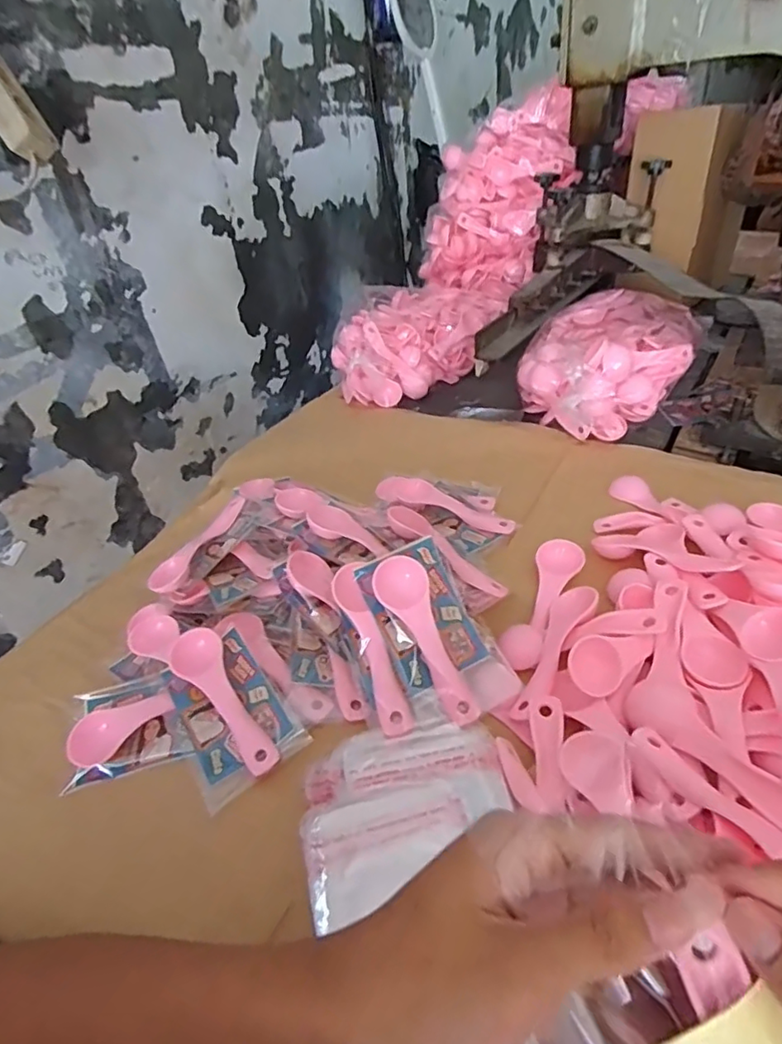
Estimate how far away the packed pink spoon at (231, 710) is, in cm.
37.5
